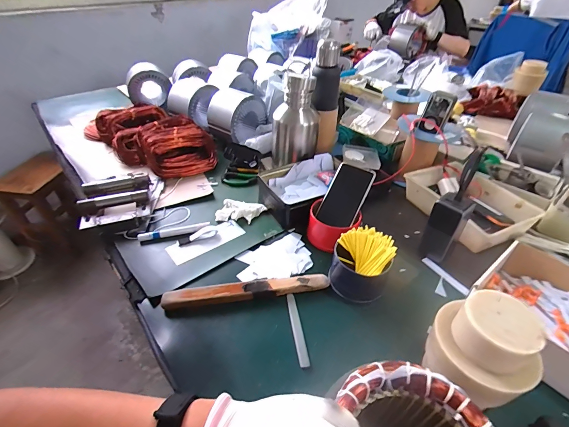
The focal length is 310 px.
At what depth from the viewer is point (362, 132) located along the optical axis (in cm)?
89.8

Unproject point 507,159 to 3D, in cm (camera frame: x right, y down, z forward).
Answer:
(63.0, -15.1, 87.9)

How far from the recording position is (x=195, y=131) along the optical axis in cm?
89.2

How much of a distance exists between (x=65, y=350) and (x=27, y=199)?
0.753 metres

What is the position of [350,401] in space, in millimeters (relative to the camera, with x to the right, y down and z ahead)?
(54, 153, 253)

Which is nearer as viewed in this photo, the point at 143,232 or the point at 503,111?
the point at 143,232

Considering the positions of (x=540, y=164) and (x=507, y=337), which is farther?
(x=540, y=164)

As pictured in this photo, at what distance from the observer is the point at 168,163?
85.5cm

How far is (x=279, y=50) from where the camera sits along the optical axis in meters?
1.440

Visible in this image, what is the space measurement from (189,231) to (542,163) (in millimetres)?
934

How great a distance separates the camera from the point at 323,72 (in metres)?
0.789

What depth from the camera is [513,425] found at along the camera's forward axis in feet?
1.320

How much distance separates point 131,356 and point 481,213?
1353 mm

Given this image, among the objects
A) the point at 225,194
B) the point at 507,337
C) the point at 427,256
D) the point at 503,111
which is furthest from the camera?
the point at 503,111

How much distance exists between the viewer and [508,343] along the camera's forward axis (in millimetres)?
324

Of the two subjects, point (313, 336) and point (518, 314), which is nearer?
point (518, 314)

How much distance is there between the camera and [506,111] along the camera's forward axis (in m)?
1.199

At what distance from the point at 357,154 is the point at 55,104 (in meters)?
1.142

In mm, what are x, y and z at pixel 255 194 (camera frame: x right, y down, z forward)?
(-73, -47, 773)

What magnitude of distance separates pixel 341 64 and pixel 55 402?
146.6 cm

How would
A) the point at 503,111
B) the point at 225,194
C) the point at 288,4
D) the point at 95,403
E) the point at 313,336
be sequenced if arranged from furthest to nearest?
the point at 288,4, the point at 503,111, the point at 225,194, the point at 313,336, the point at 95,403

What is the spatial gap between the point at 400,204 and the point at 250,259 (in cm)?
40.5

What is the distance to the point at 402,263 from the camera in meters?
0.609
